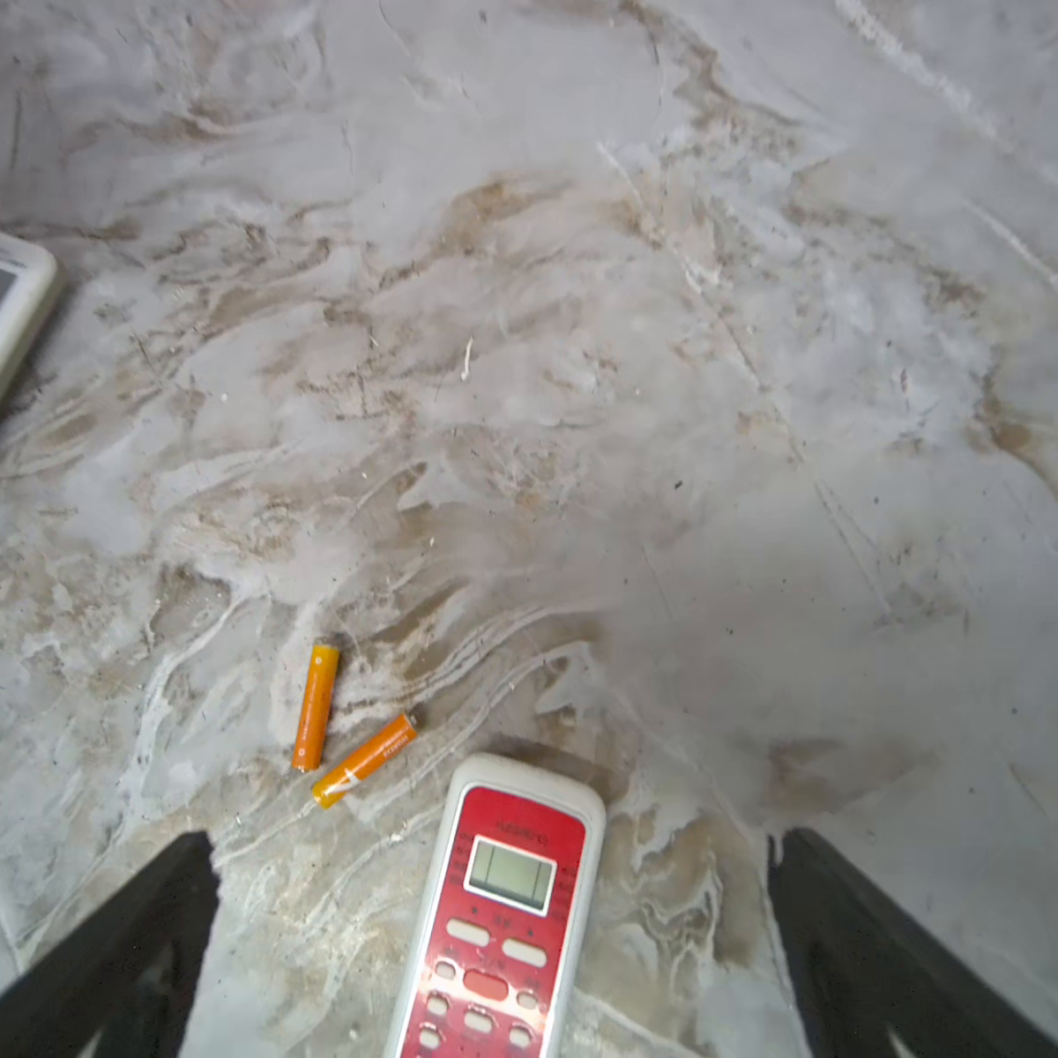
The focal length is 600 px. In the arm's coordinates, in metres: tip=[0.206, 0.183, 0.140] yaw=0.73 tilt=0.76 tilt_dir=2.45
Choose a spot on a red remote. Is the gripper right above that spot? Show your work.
Red remote: at (506, 915)
Spot straight below the gripper: (535, 780)
Error right in the image ≈ -0.011 m
Error up in the image ≈ -0.037 m
Image right, in the arm's axes = (cos(yaw), sin(yaw)) = (cos(0.73), sin(0.73)) = (0.745, 0.667)
Image up, in the arm's axes = (-sin(yaw), cos(yaw)) = (-0.667, 0.745)
Move = error right × image right + error up × image up = -0.011 × (0.745, 0.667) + (-0.037) × (-0.667, 0.745) = (0.016, -0.035) m
Target = tip + move = (0.206, 0.183) + (0.016, -0.035) = (0.222, 0.148) m
Distance to move = √(0.016² + (-0.035)²) = 0.038 m
Lined up (within 0.02 m)? 0.038 ≥ 0.02, so no
